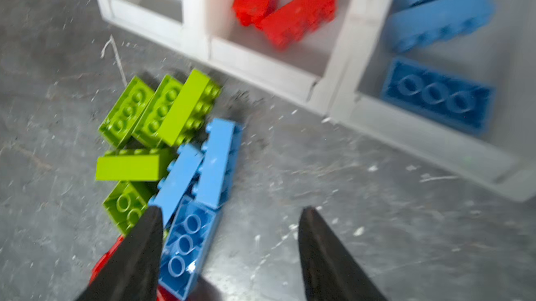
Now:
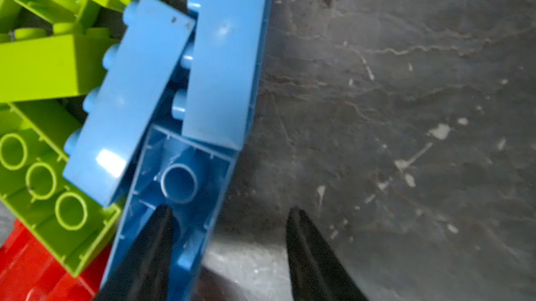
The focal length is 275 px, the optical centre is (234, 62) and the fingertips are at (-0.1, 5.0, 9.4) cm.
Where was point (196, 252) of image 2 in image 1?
[195, 260]
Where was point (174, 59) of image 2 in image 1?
[195, 169]
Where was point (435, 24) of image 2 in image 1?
[306, 161]
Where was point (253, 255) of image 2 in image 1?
[224, 270]
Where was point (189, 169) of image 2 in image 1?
[197, 217]
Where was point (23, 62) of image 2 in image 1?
[136, 164]
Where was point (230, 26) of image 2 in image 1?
[216, 158]
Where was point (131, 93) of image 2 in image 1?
[177, 181]
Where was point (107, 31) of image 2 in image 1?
[168, 150]
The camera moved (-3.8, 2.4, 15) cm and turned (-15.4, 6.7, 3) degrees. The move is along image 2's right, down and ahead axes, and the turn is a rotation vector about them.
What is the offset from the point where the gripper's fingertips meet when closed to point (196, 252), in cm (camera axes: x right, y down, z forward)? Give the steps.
Match in image 1: (195, 260)
Lens distortion: small, but non-square pixels can throw off triangulation
Depth: about 9.6 cm
Right of the camera: about -1.3 cm
Down from the camera: about 6.2 cm
From the fingertips = (right, down, depth) - fingertips = (-1.3, 6.2, 9.6) - (-0.1, 5.0, 9.4) = (-1.2, 1.2, 0.2) cm
Would the fingertips close on that exact spot? maybe
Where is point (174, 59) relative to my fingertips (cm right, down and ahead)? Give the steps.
Match in image 1: (195, 169)
Lens distortion: small, but non-square pixels can throw off triangulation
Depth: about 8.4 cm
Right of the camera = (x - centre x) * depth / focal length = (174 - 234) * 8.4 / 275 = -1.8 cm
Down from the camera = (y - centre y) * depth / focal length = (59 - 62) * 8.4 / 275 = -0.1 cm
From the fingertips = (right, down, depth) - fingertips = (-1.8, -0.1, 8.4) - (-0.1, 5.0, 9.4) = (-1.7, -5.1, -1.0) cm
Would the fingertips close on that exact spot? no
